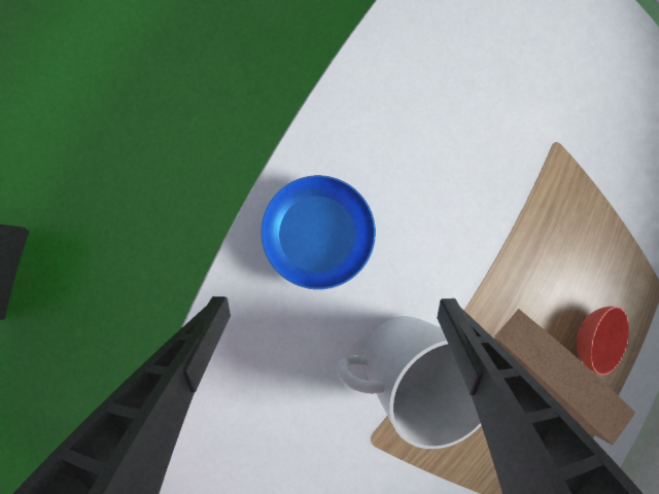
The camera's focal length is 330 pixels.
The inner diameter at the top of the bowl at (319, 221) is 4 in.
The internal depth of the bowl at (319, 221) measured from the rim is 1 in.
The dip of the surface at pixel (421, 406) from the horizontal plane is 88 deg.
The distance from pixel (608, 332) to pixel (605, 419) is 6 in.
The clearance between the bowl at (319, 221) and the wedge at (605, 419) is 7 in.
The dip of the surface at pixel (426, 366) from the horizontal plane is 0 deg.
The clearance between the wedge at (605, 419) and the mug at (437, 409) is 3 in.
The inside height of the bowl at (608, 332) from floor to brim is 2 in.
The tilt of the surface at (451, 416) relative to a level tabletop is 89 deg.
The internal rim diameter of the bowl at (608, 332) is 4 in.
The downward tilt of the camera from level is 85 deg.
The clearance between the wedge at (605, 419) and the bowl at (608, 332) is 1 in.
